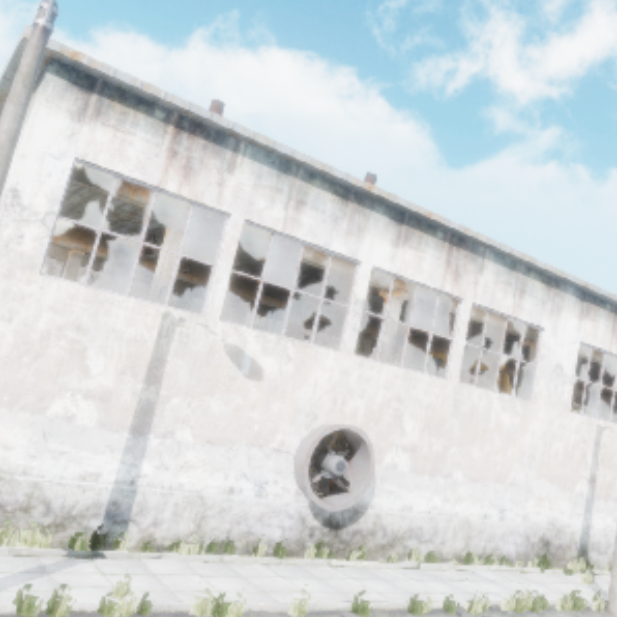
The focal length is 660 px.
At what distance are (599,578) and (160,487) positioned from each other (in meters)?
15.8

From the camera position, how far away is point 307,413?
1770 cm

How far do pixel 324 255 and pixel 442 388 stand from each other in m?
5.63

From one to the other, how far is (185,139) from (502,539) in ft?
51.7

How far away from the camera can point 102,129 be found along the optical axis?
49.4 feet

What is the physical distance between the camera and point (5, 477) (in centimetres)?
1415

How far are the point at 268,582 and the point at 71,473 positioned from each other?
4784mm

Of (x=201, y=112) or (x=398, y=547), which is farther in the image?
(x=398, y=547)

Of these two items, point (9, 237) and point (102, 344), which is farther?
point (102, 344)

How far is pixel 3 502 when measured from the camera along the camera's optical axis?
556 inches

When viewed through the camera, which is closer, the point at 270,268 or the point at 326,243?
the point at 326,243

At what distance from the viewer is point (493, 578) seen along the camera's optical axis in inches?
752

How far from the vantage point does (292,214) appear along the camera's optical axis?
57.3 ft

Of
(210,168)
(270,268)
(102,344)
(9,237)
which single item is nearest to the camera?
(9,237)

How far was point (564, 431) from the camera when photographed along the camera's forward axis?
23.1 metres

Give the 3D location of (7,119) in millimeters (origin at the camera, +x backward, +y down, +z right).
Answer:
(-10004, -2760, -4293)

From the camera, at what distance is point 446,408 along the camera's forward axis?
66.3ft

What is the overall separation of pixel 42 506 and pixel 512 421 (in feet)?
46.7

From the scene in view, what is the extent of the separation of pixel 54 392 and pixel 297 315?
2452 cm

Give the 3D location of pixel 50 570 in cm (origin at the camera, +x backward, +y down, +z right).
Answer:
(-1309, 482, -468)

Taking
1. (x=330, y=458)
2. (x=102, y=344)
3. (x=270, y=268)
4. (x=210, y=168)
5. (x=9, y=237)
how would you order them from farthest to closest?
(x=270, y=268), (x=330, y=458), (x=210, y=168), (x=102, y=344), (x=9, y=237)

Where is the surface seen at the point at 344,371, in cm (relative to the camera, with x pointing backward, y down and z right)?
(-1830, 171, 107)

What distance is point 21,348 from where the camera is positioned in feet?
46.8
